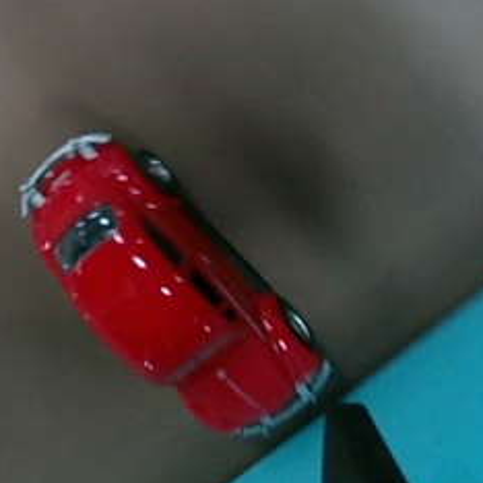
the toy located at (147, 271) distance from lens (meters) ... 0.225
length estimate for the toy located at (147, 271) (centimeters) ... 10.6
